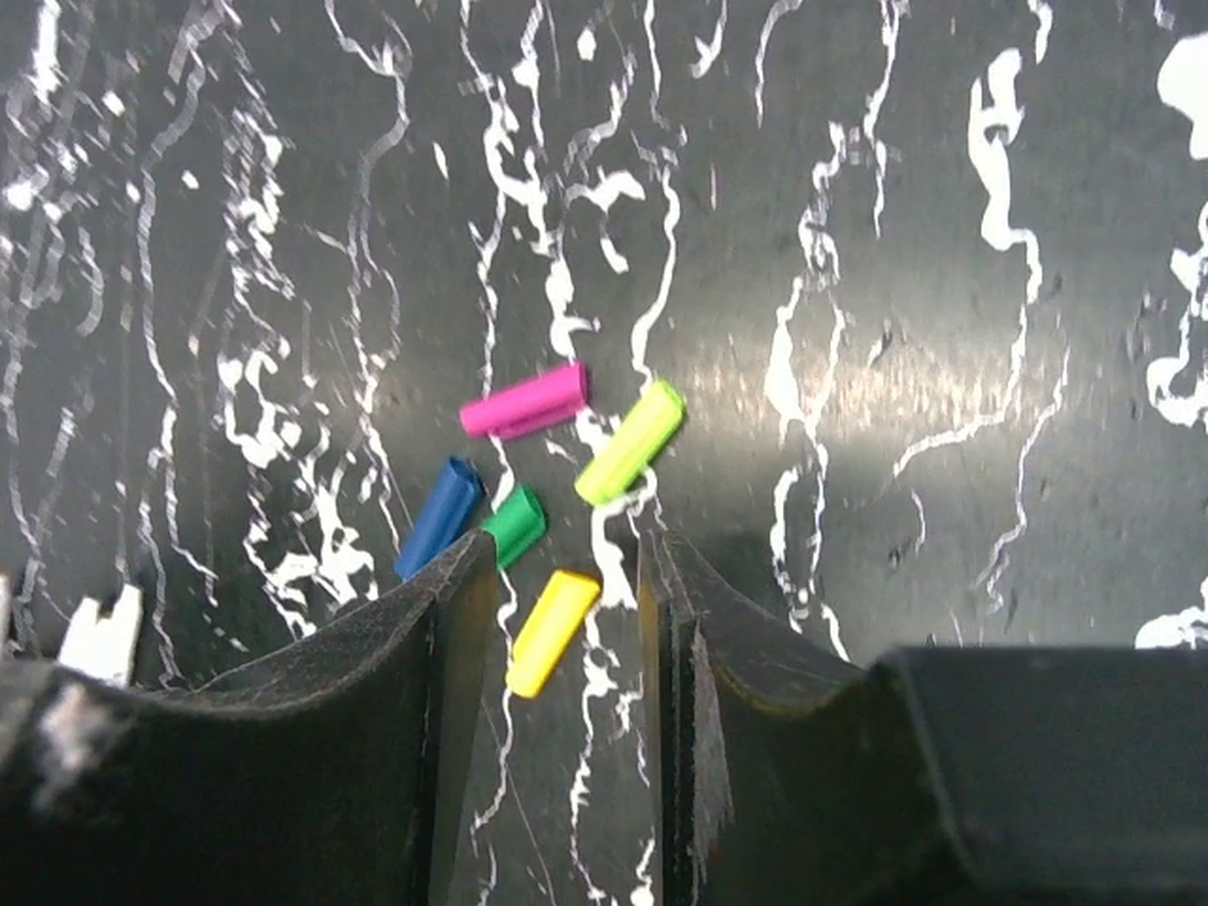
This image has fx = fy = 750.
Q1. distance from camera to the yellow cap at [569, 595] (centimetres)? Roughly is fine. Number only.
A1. 22

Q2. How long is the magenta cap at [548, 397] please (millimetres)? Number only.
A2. 41

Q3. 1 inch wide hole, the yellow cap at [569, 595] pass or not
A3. Yes

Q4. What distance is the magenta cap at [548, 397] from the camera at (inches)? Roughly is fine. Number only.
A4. 9

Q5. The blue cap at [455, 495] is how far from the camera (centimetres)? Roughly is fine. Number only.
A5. 23

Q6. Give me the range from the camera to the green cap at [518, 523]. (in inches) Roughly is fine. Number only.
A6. 9

